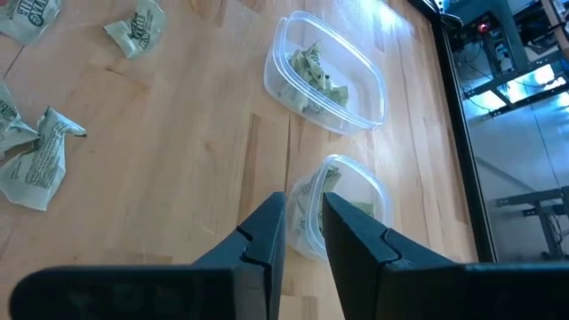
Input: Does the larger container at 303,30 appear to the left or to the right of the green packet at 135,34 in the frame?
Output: right
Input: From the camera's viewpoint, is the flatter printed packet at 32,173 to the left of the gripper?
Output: yep
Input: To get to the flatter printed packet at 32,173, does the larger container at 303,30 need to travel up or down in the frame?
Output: down
